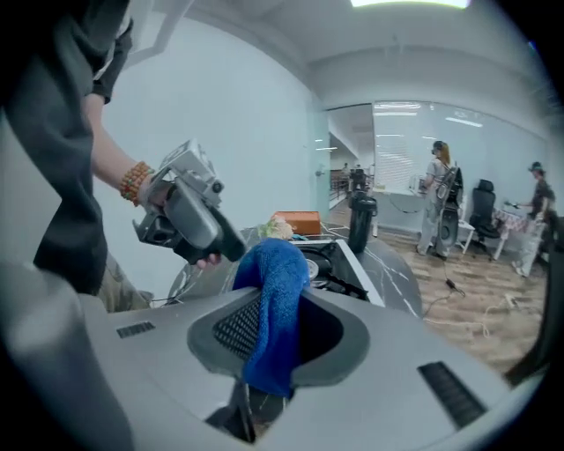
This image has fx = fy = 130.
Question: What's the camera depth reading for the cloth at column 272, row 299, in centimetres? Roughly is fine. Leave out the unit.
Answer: 8

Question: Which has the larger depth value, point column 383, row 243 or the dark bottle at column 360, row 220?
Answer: point column 383, row 243

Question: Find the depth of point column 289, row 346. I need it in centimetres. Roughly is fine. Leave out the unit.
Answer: 7

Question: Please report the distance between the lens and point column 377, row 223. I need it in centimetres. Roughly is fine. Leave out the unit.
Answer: 217

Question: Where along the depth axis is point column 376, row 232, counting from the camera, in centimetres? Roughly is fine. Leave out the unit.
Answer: 203

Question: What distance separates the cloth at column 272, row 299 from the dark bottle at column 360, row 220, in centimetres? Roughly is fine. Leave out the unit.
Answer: 43

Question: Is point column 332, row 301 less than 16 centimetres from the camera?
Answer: Yes.

